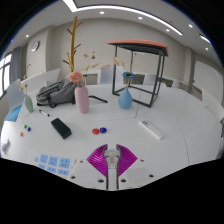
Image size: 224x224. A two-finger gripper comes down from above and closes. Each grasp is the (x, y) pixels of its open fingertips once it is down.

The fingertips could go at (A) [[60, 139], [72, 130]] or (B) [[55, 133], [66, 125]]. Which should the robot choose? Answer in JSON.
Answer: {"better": "B", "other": "off_balance"}

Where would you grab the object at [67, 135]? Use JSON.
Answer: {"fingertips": [[53, 133], [67, 124]]}

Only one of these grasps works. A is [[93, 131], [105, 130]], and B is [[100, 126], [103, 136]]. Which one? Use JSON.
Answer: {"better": "B", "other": "too_narrow"}

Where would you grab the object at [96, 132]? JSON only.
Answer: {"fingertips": [[90, 132], [108, 129]]}

